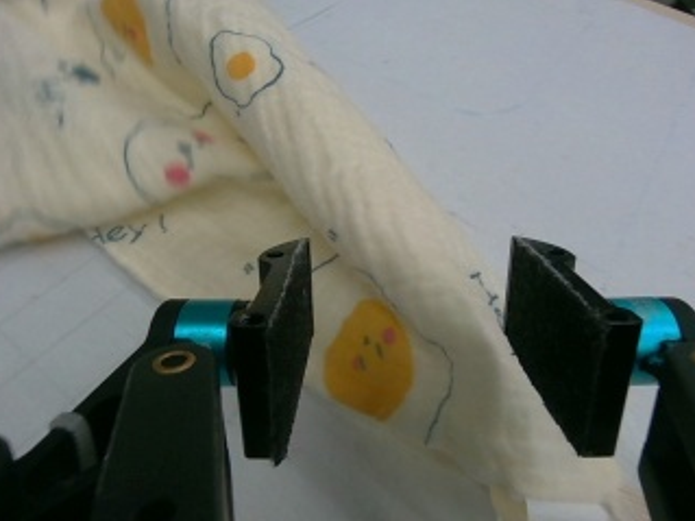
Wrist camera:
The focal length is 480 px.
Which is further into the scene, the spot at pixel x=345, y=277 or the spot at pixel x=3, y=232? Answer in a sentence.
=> I think the spot at pixel x=3, y=232.
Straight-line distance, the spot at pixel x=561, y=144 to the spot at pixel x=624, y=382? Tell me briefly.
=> Looks like 0.188 meters.
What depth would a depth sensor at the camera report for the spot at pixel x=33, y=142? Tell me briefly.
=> 0.177 meters, roughly.
